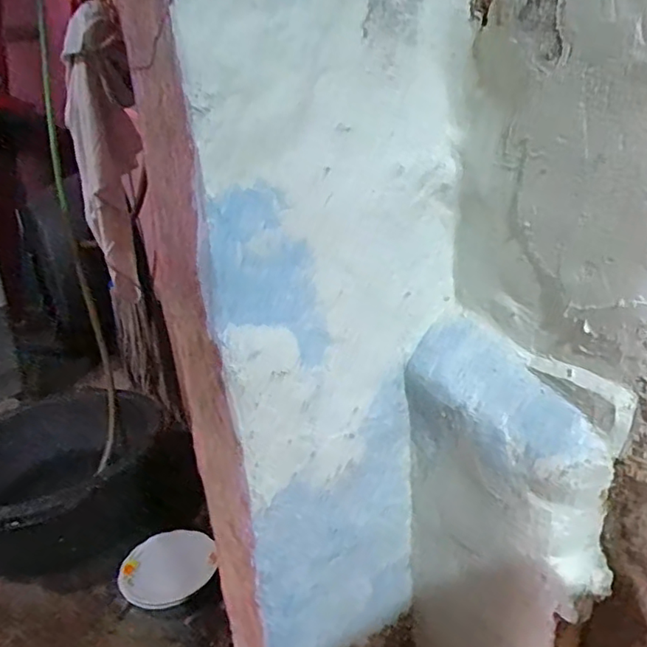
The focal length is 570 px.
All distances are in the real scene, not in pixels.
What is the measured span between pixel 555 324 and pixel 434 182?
15.5 cm

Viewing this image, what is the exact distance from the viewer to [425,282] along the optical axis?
0.519 meters

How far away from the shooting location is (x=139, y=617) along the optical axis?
3.917 feet

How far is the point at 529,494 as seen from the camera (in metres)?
0.464

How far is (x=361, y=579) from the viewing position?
590 mm

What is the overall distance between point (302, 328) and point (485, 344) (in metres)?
0.165

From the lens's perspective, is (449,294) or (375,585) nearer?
(449,294)

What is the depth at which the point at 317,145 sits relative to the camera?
425 millimetres

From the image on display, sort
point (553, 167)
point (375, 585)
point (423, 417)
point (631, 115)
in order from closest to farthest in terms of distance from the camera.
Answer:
1. point (631, 115)
2. point (553, 167)
3. point (423, 417)
4. point (375, 585)

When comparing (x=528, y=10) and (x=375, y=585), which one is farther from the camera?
(x=375, y=585)

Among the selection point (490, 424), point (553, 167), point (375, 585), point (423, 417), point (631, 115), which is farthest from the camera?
point (375, 585)

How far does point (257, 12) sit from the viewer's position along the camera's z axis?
378mm

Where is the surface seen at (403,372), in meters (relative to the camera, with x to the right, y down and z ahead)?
(0.076, 0.046, 0.538)

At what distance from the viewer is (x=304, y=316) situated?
469mm

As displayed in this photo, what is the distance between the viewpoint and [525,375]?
1.554 ft

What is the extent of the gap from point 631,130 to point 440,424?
280mm

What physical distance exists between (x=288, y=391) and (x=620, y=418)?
0.828 ft

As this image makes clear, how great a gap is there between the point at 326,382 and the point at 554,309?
194 millimetres

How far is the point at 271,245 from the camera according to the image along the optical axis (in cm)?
43.1

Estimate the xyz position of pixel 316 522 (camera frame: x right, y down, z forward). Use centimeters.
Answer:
(-0.7, 18.6, 53.1)

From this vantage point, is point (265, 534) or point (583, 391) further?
point (265, 534)

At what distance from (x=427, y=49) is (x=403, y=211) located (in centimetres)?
12.8

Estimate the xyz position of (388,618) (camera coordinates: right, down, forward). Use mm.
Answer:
(74, 337, 648)
